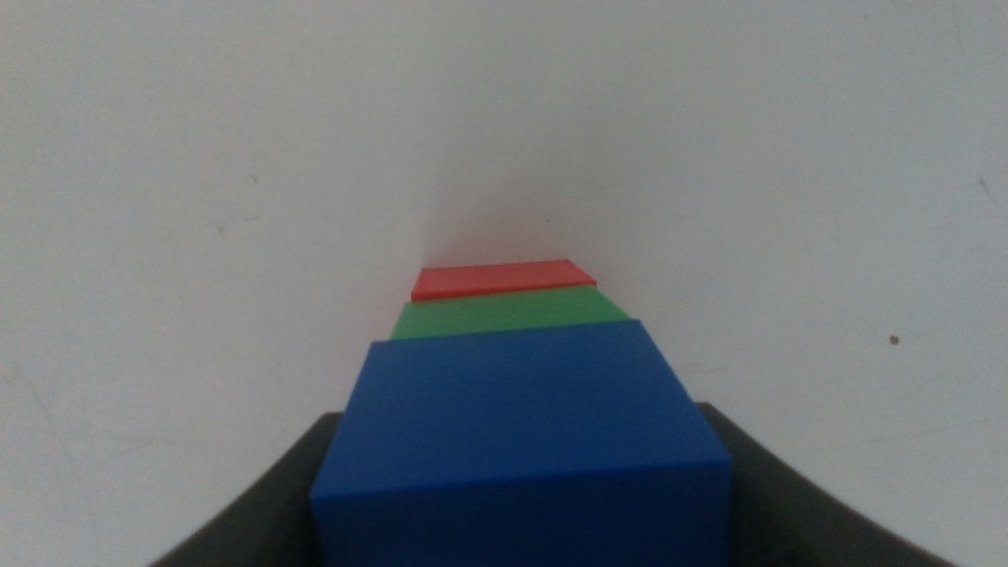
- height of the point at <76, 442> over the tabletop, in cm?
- 0.0 centimetres
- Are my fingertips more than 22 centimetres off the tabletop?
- No
